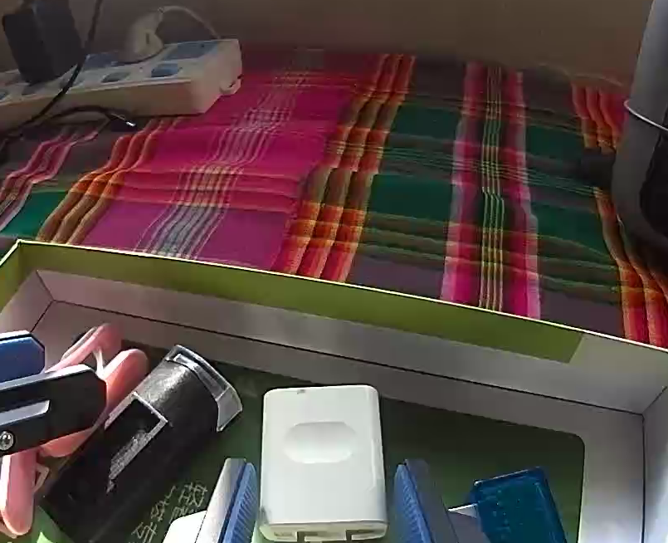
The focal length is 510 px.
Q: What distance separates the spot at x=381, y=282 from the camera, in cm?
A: 19.5
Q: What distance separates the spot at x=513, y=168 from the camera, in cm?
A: 25.0
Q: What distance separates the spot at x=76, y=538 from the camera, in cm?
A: 11.1
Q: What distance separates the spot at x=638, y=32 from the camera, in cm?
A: 28.5
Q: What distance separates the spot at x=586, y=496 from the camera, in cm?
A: 12.8
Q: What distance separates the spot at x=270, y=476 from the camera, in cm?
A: 12.1
